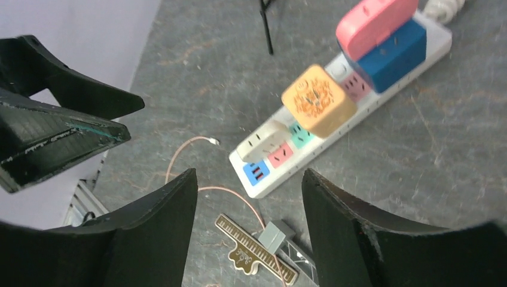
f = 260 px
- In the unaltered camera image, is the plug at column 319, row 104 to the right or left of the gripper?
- right
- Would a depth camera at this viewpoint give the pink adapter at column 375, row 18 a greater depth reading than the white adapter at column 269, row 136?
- no
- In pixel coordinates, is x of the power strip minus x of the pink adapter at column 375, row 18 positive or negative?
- negative
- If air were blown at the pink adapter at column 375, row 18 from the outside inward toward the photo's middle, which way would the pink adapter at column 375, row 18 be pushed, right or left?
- left
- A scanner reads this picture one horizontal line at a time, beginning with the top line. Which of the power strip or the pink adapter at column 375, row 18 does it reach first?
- the pink adapter
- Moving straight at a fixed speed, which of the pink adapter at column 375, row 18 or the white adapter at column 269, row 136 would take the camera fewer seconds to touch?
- the pink adapter
